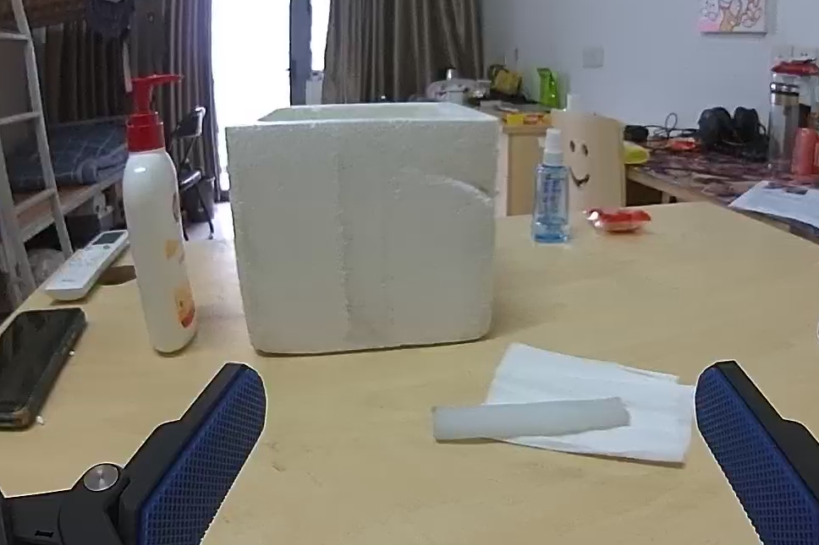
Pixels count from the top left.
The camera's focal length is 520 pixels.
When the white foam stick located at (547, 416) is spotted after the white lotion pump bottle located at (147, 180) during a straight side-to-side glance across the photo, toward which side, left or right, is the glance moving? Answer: right
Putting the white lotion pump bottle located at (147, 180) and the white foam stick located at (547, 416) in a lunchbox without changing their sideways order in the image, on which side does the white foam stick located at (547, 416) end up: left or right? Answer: right
